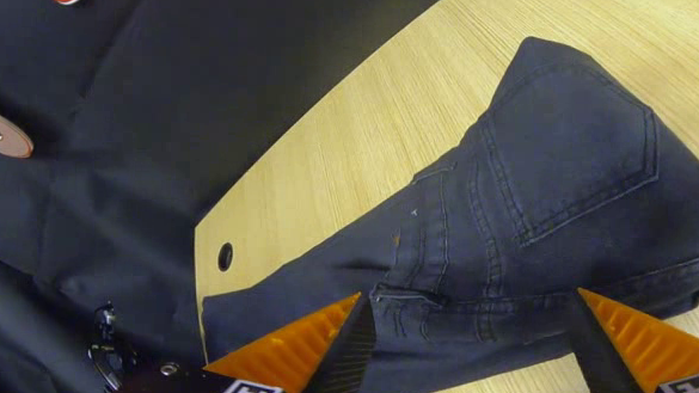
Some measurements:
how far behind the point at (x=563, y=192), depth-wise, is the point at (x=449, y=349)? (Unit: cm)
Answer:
6.5cm
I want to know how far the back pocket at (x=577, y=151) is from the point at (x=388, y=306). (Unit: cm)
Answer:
17.2cm
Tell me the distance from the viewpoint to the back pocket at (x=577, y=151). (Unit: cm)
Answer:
18.8cm
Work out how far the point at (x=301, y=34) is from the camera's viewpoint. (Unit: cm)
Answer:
44.4cm
